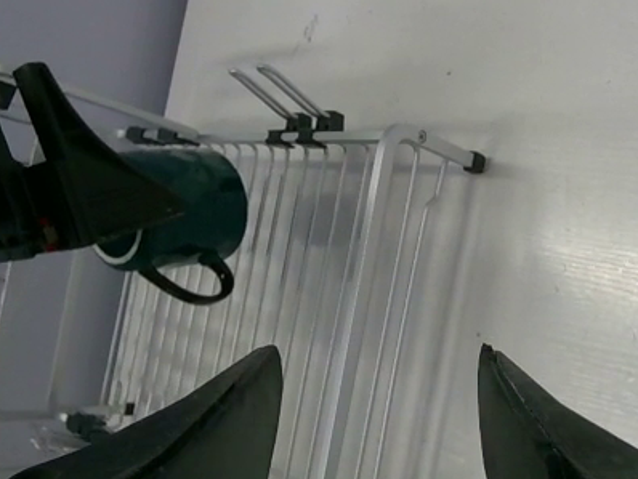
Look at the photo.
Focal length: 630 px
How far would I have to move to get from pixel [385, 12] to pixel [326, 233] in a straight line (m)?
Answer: 0.194 m
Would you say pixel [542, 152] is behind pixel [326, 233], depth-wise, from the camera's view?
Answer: no
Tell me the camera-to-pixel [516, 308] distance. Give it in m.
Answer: 0.401 m
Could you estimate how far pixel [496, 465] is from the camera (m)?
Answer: 0.110 m
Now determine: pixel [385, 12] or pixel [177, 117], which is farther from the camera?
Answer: pixel [177, 117]
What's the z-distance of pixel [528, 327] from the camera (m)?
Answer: 0.392 m
